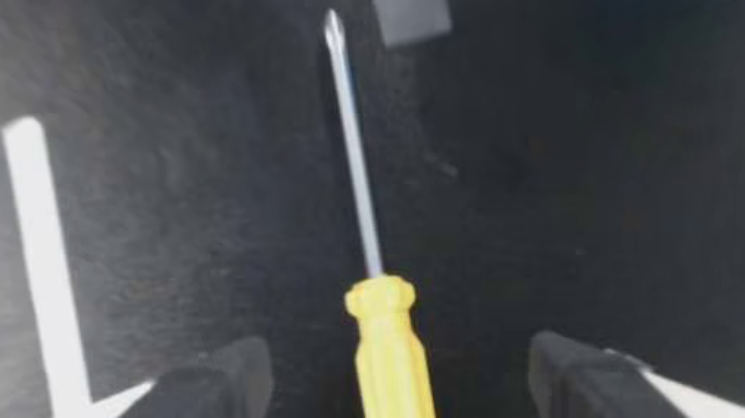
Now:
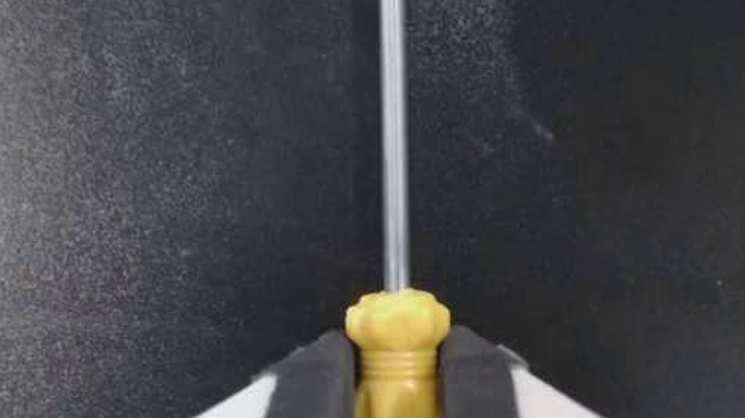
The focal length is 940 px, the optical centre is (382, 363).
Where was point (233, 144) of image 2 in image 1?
[249, 199]
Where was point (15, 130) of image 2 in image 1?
[111, 205]
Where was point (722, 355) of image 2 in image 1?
[591, 302]
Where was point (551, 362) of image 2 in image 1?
[474, 319]
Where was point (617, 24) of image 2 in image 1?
[490, 94]
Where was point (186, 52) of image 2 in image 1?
[215, 144]
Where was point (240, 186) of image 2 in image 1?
[256, 225]
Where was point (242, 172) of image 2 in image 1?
[257, 216]
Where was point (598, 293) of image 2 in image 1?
[500, 269]
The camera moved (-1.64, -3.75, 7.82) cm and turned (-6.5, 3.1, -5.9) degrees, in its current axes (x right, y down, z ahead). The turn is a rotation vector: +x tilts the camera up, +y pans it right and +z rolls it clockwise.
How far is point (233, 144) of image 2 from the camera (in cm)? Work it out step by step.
In image 1: (249, 199)
Lens distortion: small
Without the rotation = (249, 199) rotated by (6.5, -3.1, 5.9) degrees = (216, 68)
Shift in y = 68 − 144 = -76 px
Pixels from centre = 68 − 363 = -295 px
Depth = (focal length × move down − pixels from centre × move ahead) ÷ shift = (940 × (-3.75) − (-295) × 7.82) ÷ (-76) = (-3525 − (-2306.9)) ÷ (-76) = -1218.1 ÷ (-76) = 16.0 cm
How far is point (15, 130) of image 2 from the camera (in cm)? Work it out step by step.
In image 1: (111, 205)
Lens distortion: small
Without the rotation = (111, 205) rotated by (6.5, -3.1, 5.9) degrees = (71, 58)
Shift in y = 58 − 130 = -72 px
Pixels from centre = 58 − 363 = -305 px
Depth = (focal length × move down − pixels from centre × move ahead) ÷ shift = (940 × (-3.75) − (-305) × 7.82) ÷ (-72) = (-3525 − (-2385.1)) ÷ (-72) = -1139.9 ÷ (-72) = 15.8 cm
